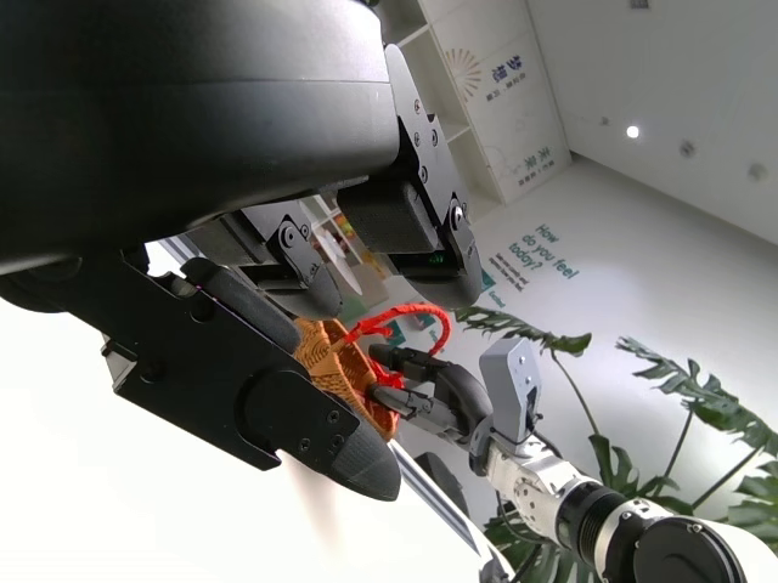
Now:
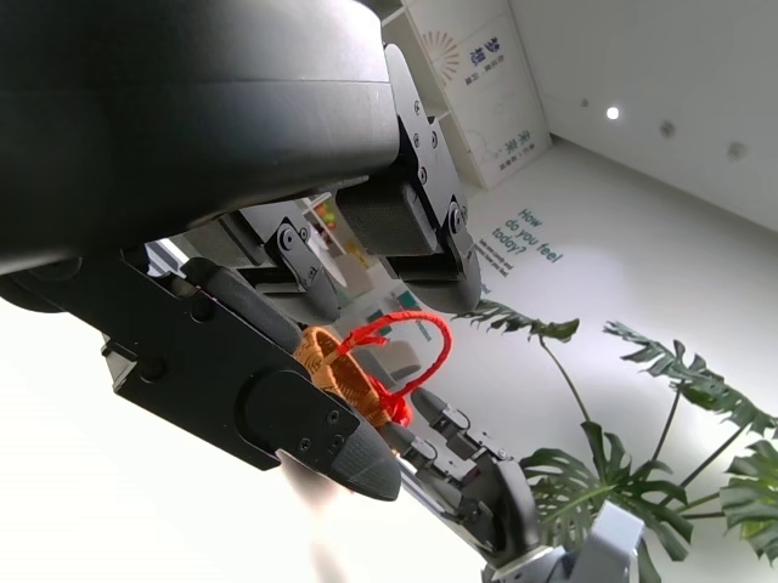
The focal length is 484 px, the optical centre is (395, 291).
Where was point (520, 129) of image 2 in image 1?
[540, 146]
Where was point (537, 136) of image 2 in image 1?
[557, 153]
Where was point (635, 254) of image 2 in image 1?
[652, 272]
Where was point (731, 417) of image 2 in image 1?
[743, 437]
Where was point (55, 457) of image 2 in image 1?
[85, 396]
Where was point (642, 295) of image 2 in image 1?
[658, 314]
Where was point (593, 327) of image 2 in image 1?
[605, 341]
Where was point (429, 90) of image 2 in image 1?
[451, 106]
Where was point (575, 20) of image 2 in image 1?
[597, 39]
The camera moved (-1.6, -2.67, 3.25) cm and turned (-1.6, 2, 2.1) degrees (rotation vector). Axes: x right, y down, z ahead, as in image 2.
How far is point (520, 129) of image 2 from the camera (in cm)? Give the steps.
Match in image 1: (540, 146)
Lens distortion: small
With the camera's turn undone = (540, 146) rotated by (1.6, -2, -2.1) degrees = (517, 128)
Parallax in x = 517 - 520 = -3 px, too small to triangulate
Estimated depth ~ 403.7 cm
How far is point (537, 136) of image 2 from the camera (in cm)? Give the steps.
Match in image 1: (557, 153)
Lens distortion: small
With the camera's turn undone = (557, 153) rotated by (1.6, -2, -2.1) degrees = (534, 134)
Parallax in x = 534 - 537 = -3 px, too small to triangulate
Estimated depth ~ 412.4 cm
